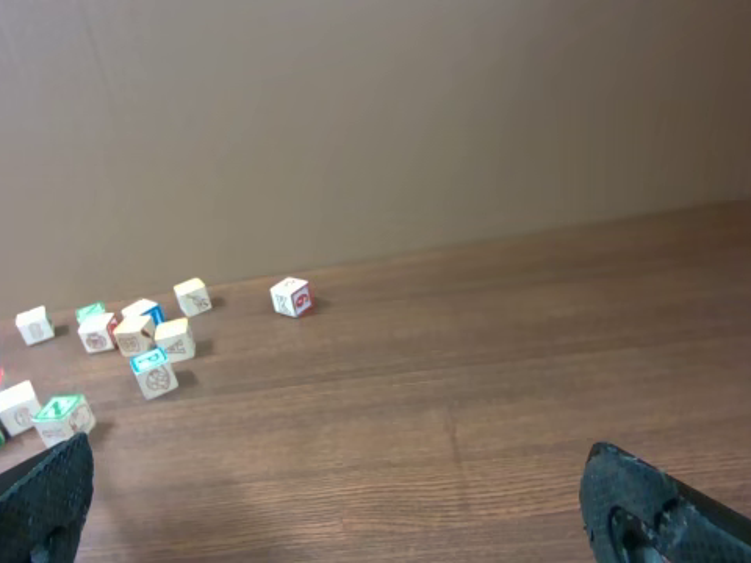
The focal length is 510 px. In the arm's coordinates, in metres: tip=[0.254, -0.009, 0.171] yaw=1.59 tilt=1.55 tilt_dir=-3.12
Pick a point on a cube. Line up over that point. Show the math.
Cube: pixel (66, 419)
Going straight down, the gripper lands: below the picture
Gap right in the picture ≈ -0.243 m
Gap up in the picture ≈ 0.238 m
Picture right, in the arm's axes = (cos(yaw), sin(yaw)) = (cos(1.59), sin(1.59)) = (-0.019, 1.000)
Picture up, in the arm's axes = (-sin(yaw), cos(yaw)) = (-1.000, -0.019)
Move = gap right × picture right + gap up × picture up = -0.243 × (-0.019, 1.000) + 0.238 × (-1.000, -0.019) = (-0.233, -0.248) m
Target = tip + move = (0.254, -0.009) + (-0.233, -0.248) = (0.021, -0.257) m
Length of the move = √((-0.233)² + (-0.248)²) = 0.340 m
Lined up already (within 0.02 m)? 0.340 ≥ 0.02, so no
